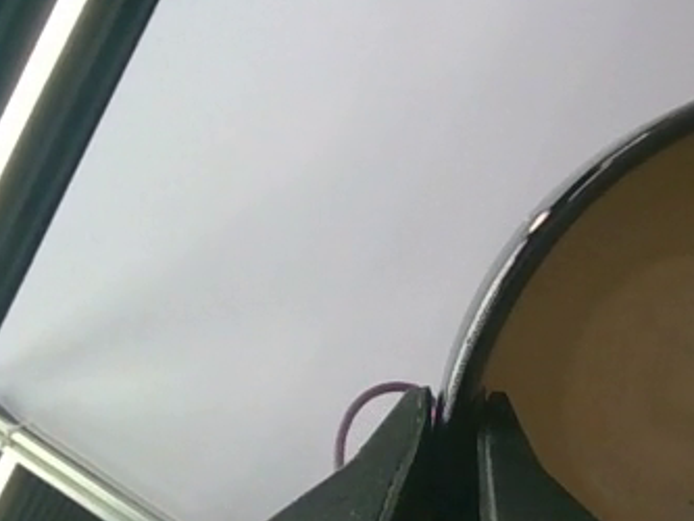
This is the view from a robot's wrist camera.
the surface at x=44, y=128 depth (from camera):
2843 mm
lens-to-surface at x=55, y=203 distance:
3097 mm
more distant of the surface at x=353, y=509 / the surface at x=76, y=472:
The surface at x=76, y=472
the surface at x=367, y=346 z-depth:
923 mm
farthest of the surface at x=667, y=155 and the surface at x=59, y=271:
The surface at x=59, y=271
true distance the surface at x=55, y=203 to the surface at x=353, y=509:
3151 mm
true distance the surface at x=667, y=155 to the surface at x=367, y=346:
791 mm
